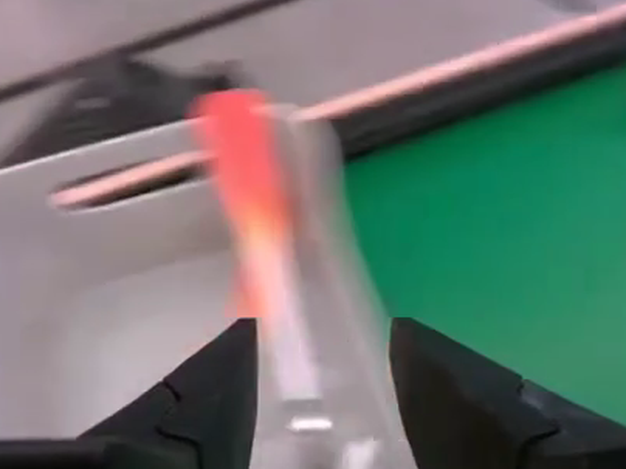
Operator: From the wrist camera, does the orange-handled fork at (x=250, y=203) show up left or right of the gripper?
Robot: Left
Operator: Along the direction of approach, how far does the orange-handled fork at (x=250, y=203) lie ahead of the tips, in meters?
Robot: 0.078 m
